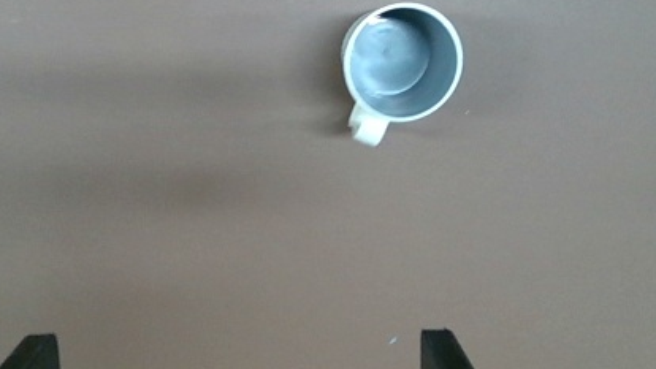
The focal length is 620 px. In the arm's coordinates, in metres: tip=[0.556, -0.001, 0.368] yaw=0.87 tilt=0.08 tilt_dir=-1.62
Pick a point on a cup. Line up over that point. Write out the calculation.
Cup: pixel (400, 48)
Spot straight below the gripper: (295, 114)
Error right in the image ~ 0.089 m
Error up in the image ~ 0.056 m
Image right, in the arm's axes = (cos(yaw), sin(yaw)) = (cos(0.87), sin(0.87)) = (0.645, 0.764)
Image up, in the arm's axes = (-sin(yaw), cos(yaw)) = (-0.764, 0.645)
Move = error right * image right + error up * image up = 0.089 * (0.645, 0.764) + 0.056 * (-0.764, 0.645) = (0.015, 0.104) m
Goal = tip + move = (0.556, -0.001) + (0.015, 0.104) = (0.571, 0.103) m
Distance to move = sqrt(0.015**2 + 0.104**2) = 0.105 m
Lined up before moving (within 0.02 m)? 0.105 >= 0.02, so no
